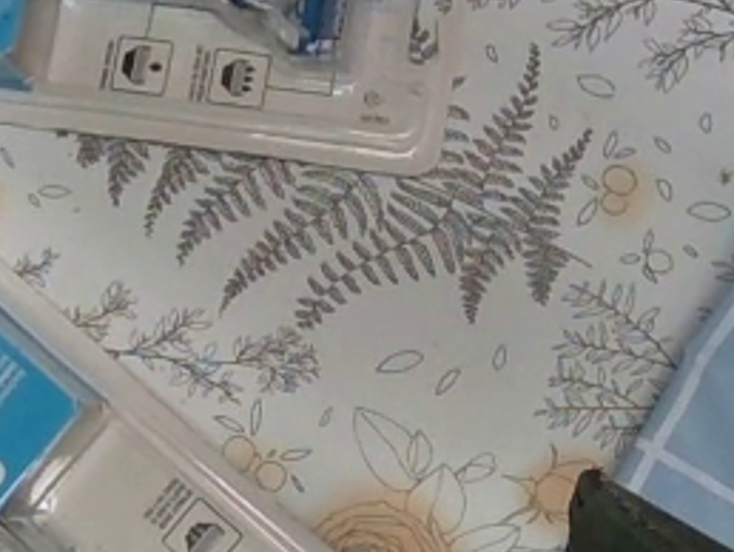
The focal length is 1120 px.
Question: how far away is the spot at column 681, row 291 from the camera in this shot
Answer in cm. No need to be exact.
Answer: 30 cm.

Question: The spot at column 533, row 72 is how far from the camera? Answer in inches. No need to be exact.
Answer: 12 in.

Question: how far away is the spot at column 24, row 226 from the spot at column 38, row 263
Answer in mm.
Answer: 12 mm.

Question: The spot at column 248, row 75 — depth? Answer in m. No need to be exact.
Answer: 0.32 m.

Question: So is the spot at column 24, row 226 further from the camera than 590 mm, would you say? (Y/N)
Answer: N.

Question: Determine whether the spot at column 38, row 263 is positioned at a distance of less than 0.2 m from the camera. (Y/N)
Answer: N.

